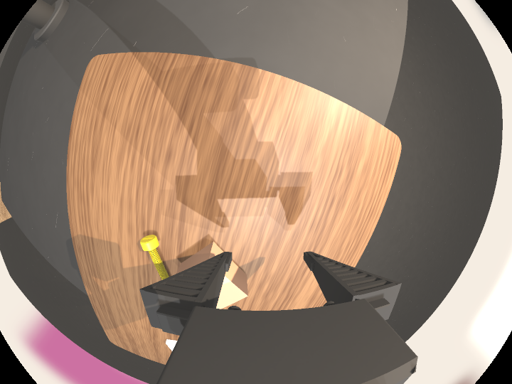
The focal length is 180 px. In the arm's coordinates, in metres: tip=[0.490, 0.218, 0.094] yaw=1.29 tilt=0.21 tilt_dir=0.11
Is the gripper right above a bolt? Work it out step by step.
Bolt: pixel (151, 247)
Going straight down, the gripper lands at: (262, 233)
Gap right in the image ≈ -0.109 m
Gap up in the image ≈ -0.008 m
Image right, in the arm's axes = (cos(yaw), sin(yaw)) = (cos(1.29), sin(1.29)) = (0.277, 0.961)
Image up, in the arm's axes = (-sin(yaw), cos(yaw)) = (-0.961, 0.277)
Move = gap right × image right + gap up × image up = -0.109 × (0.277, 0.961) + (-0.008) × (-0.961, 0.277) = (-0.023, -0.107) m
New position = tip + move = (0.490, 0.218) + (-0.023, -0.107) = (0.467, 0.111) m
Length of the move = √((-0.023)² + (-0.107)²) = 0.109 m
Lined up (within 0.02 m)? 0.109 ≥ 0.02, so no
